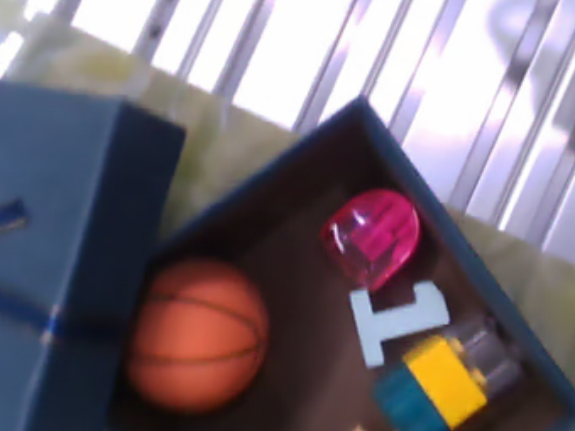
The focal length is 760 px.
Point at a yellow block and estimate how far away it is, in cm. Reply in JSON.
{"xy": [455, 392], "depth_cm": 32.1}
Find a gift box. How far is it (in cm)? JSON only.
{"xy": [7, 176], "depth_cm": 26.4}
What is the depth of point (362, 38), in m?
0.356
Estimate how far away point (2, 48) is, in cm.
34.6
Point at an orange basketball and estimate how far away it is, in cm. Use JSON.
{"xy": [203, 323], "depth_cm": 29.0}
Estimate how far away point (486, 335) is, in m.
0.324
